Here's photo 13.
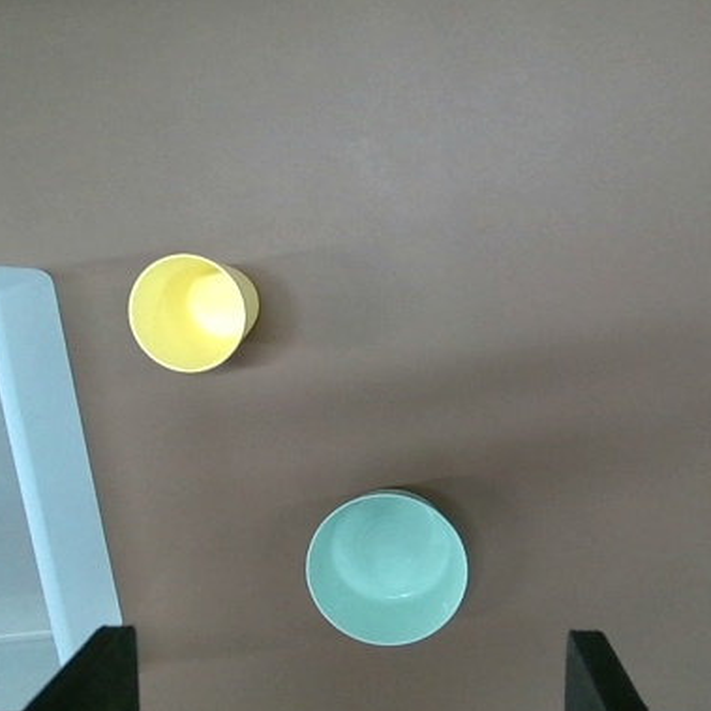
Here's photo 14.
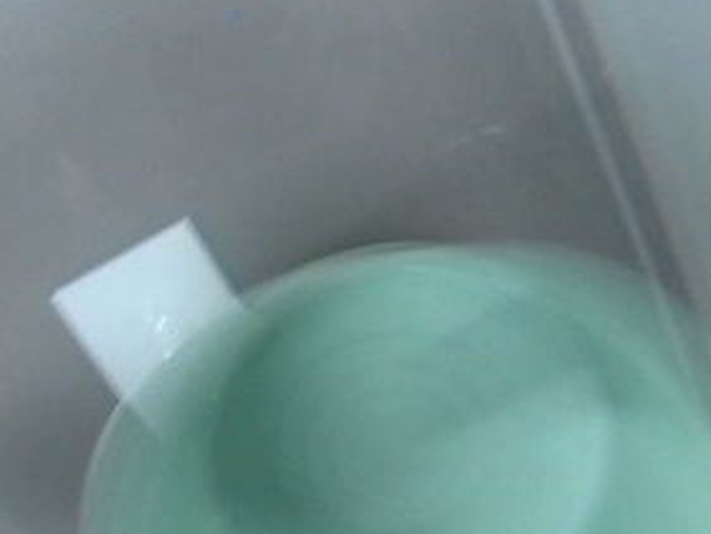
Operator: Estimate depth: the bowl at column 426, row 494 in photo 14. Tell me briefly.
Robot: Looks like 23.0 centimeters.
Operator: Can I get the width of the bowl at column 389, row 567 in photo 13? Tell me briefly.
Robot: 12.0 centimeters or so.
